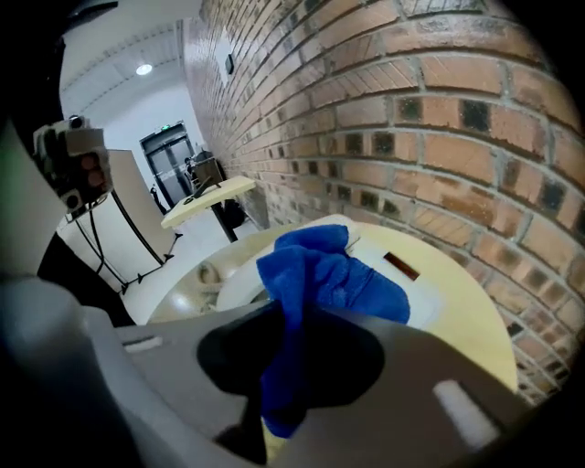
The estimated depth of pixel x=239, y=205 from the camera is 2156 mm.
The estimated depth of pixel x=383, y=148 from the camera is 203 mm.
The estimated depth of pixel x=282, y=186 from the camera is 625 mm.
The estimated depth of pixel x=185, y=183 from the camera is 3999 mm.
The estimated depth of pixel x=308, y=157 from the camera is 388 mm.
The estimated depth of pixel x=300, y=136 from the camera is 366 mm.
